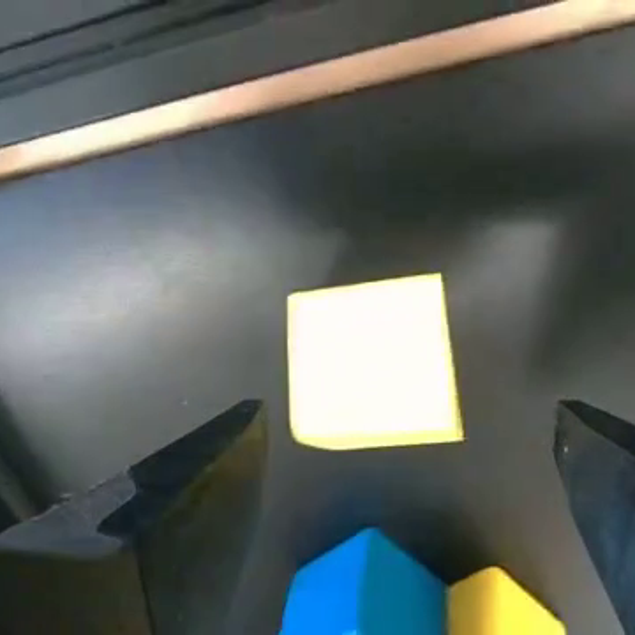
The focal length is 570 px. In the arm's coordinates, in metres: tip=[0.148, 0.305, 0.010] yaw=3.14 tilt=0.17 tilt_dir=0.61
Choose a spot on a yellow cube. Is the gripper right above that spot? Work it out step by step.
Yellow cube: pixel (374, 360)
Where the gripper would land: (417, 396)
Error right in the image ~ -0.007 m
Error up in the image ~ 0.015 m
Image right, in the arm's axes = (cos(yaw), sin(yaw)) = (cos(3.14), sin(3.14)) = (-1.000, 0.002)
Image up, in the arm's axes = (-sin(yaw), cos(yaw)) = (-0.002, -1.000)
Move = error right * image right + error up * image up = -0.007 * (-1.000, 0.002) + 0.015 * (-0.002, -1.000) = (0.007, -0.015) m
Goal = tip + move = (0.148, 0.305) + (0.007, -0.015) = (0.155, 0.290) m
Length of the move = sqrt(0.007**2 + (-0.015)**2) = 0.017 m
Lined up (within 0.02 m)? 0.017 < 0.02, so yes
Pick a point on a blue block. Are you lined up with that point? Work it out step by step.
Blue block: pixel (366, 584)
Where the gripper would land: (417, 396)
Error right in the image ~ -0.009 m
Error up in the image ~ -0.044 m
Image right, in the arm's axes = (cos(yaw), sin(yaw)) = (cos(3.14), sin(3.14)) = (-1.000, 0.002)
Image up, in the arm's axes = (-sin(yaw), cos(yaw)) = (-0.002, -1.000)
Move = error right * image right + error up * image up = -0.009 * (-1.000, 0.002) + (-0.044) * (-0.002, -1.000) = (0.009, 0.044) m
Goal = tip + move = (0.148, 0.305) + (0.009, 0.044) = (0.157, 0.349) m
Length of the move = sqrt(0.009**2 + 0.044**2) = 0.045 m
Lined up (within 0.02 m)? 0.045 >= 0.02, so no
